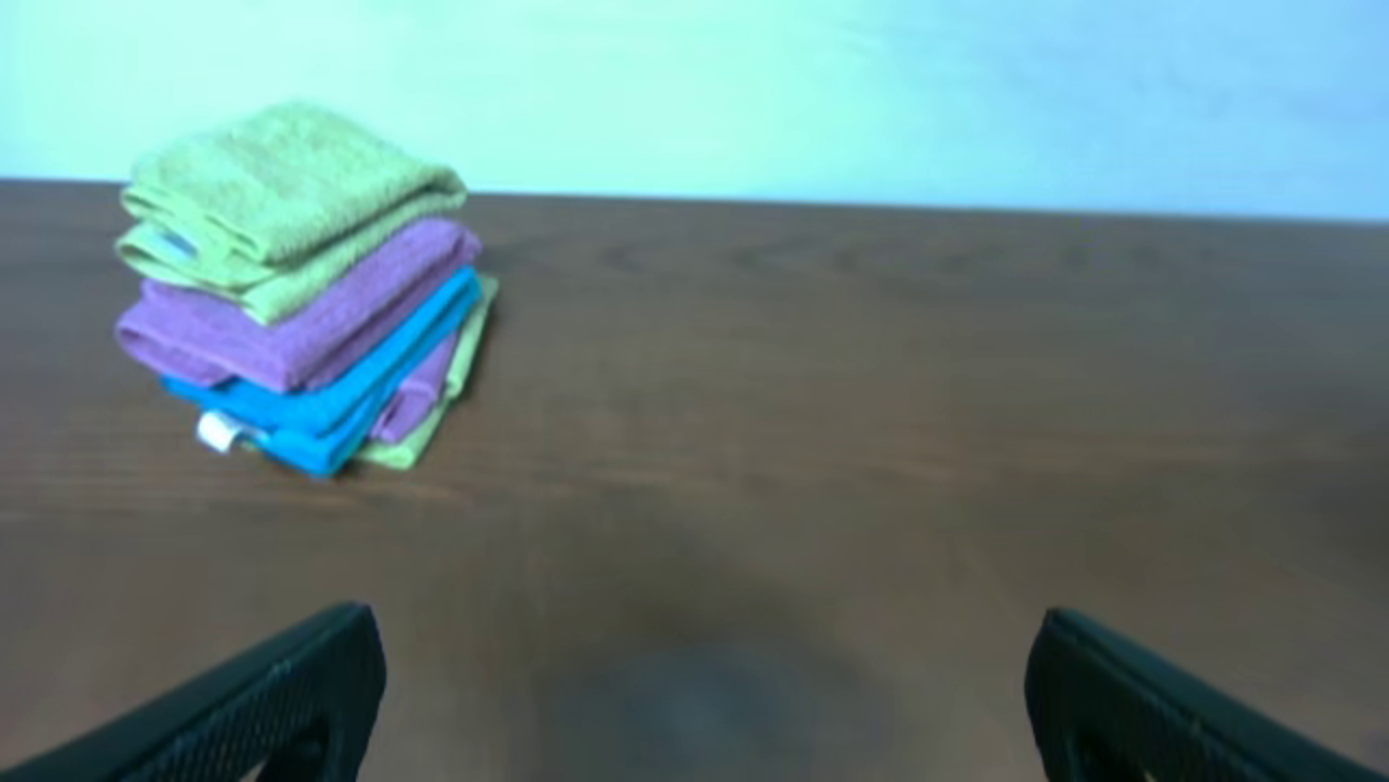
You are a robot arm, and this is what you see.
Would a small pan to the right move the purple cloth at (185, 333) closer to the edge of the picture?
yes

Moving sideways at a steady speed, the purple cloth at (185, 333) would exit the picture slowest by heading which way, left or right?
right

